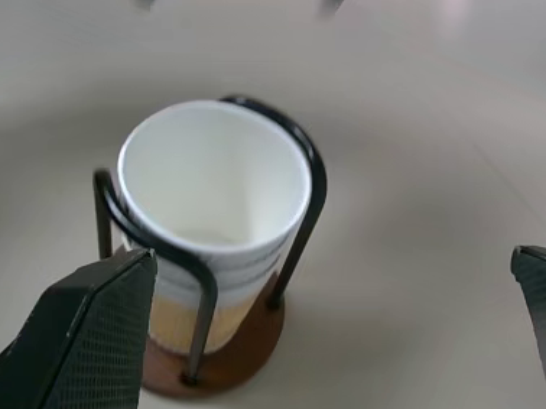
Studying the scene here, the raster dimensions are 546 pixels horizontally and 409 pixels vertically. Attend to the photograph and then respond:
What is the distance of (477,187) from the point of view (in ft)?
1.442

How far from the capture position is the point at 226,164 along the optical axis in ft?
0.806

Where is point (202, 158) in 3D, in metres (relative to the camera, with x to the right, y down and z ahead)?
(-0.030, -0.020, 0.244)

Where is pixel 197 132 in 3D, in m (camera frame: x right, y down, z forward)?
(-0.032, -0.030, 0.239)

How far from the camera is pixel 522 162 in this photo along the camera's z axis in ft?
1.539

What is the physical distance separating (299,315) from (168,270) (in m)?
0.139

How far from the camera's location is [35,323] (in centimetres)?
7.0

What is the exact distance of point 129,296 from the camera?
8.8 centimetres

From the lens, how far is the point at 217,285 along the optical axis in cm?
21.7

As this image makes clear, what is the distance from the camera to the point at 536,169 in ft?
1.533

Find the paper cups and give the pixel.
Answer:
(214, 207)

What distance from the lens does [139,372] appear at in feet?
0.305
